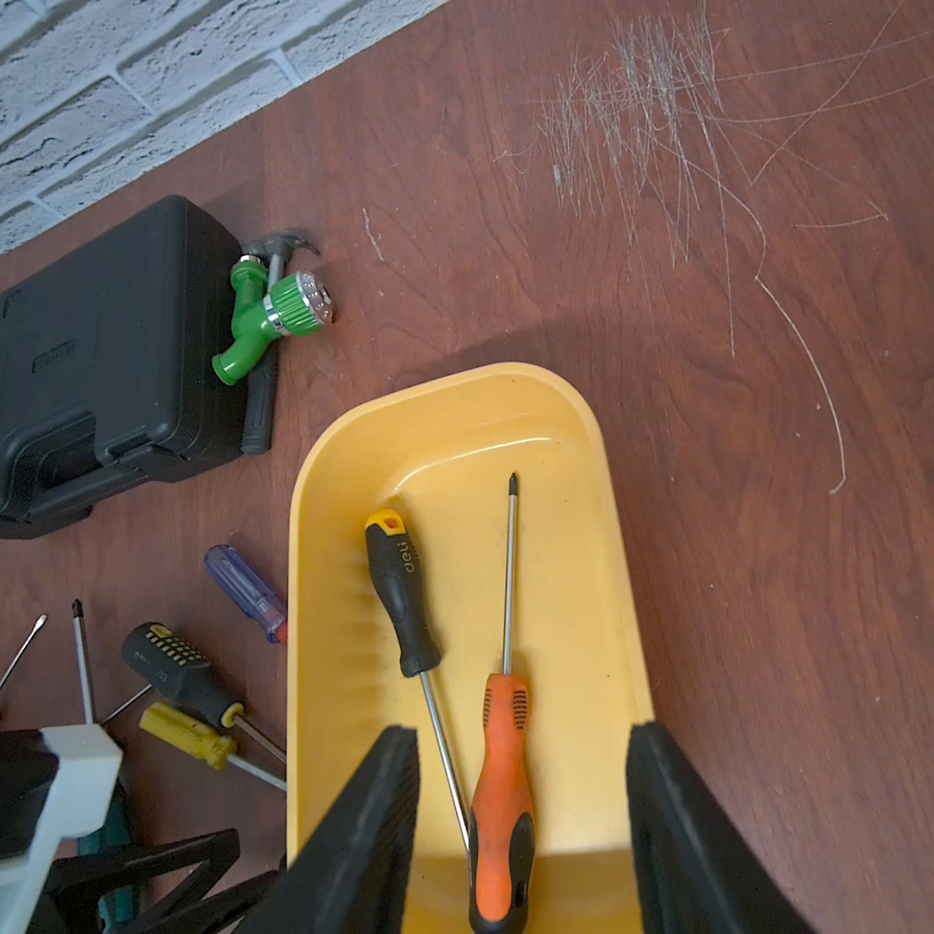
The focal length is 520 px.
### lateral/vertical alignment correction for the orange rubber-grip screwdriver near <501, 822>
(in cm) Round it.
Left by 1cm, down by 16cm.

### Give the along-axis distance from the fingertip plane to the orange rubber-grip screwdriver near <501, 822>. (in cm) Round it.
8cm.

